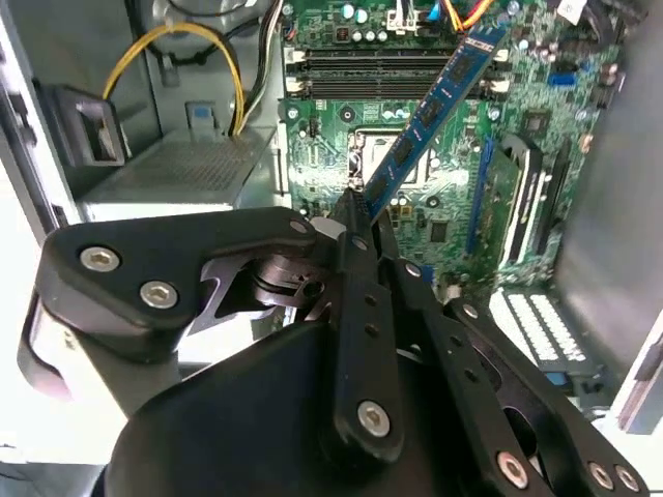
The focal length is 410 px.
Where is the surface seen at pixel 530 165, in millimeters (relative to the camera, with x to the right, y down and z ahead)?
(131, -52, 266)

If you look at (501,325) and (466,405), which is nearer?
(466,405)

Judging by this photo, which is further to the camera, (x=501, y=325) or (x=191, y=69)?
(x=501, y=325)

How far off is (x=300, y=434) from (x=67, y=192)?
195 mm

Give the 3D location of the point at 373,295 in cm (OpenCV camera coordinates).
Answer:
(1.0, 1.2, 9.9)

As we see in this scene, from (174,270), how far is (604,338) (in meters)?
0.35

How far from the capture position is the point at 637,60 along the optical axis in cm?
27.5

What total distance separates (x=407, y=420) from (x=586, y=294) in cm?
32.8

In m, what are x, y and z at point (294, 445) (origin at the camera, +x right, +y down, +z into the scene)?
(-0.005, 0.031, 0.063)

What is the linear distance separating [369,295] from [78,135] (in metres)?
0.18

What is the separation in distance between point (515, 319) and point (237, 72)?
303 mm

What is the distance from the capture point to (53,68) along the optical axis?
0.646 feet

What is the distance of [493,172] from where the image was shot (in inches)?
12.28

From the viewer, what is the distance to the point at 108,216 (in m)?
0.22

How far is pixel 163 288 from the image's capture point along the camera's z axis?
0.07m

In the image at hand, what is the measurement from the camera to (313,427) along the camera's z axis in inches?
2.64

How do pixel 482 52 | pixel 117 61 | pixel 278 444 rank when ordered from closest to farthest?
pixel 278 444 → pixel 482 52 → pixel 117 61

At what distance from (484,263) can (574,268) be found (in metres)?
0.09

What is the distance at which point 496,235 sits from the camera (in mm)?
306

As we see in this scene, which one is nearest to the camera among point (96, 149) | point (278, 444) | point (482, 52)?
point (278, 444)

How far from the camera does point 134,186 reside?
0.23 m

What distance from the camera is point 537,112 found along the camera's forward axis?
1.027ft

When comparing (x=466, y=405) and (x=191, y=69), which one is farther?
(x=191, y=69)
